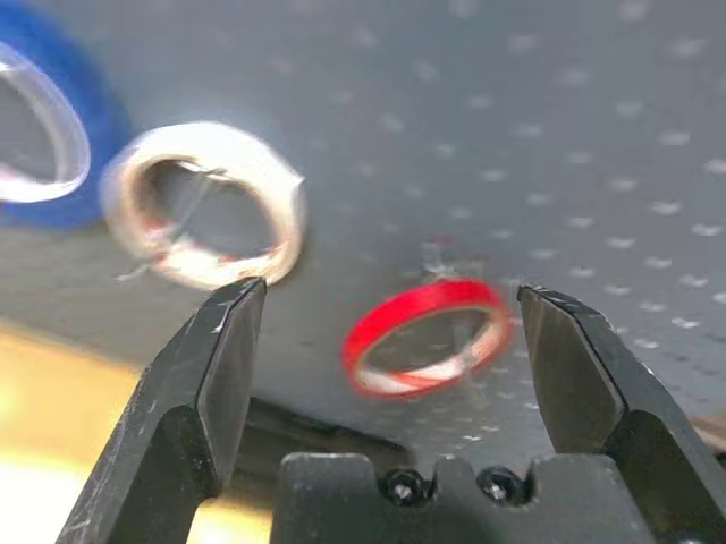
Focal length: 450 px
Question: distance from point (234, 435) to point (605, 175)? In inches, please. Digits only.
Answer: 7.4

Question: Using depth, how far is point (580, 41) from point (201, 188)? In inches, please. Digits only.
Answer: 6.7

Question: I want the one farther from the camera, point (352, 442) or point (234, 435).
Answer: point (352, 442)

